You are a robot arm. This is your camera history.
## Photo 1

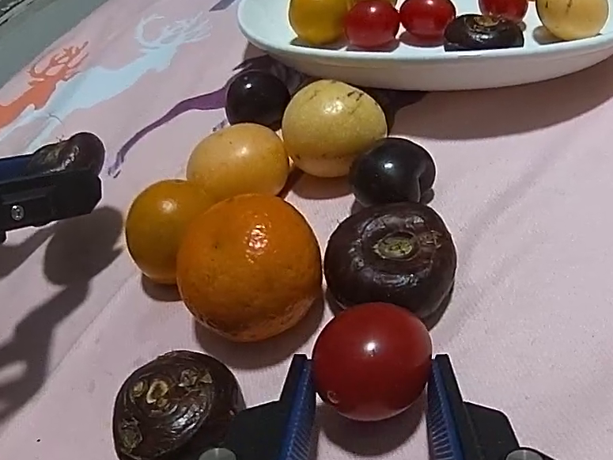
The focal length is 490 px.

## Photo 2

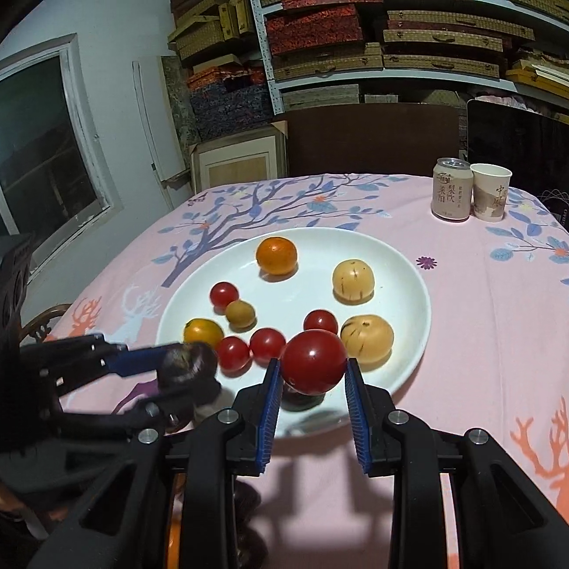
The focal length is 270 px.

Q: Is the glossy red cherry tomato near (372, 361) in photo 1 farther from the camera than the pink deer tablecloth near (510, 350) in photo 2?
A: no
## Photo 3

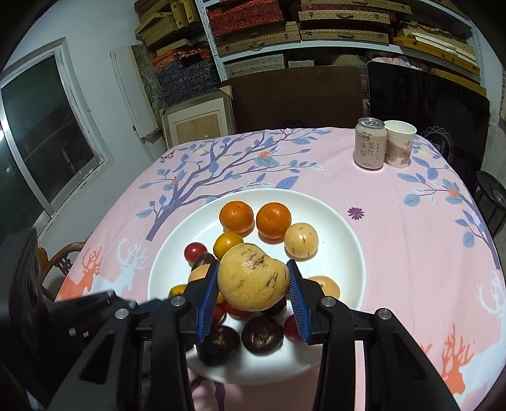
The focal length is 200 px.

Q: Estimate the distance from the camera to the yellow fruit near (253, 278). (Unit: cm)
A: approximately 9.8 centimeters
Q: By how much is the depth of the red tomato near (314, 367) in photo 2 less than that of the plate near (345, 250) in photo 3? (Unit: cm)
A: 9.5 centimeters
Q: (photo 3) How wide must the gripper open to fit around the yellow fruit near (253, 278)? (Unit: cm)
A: approximately 4.2 centimeters
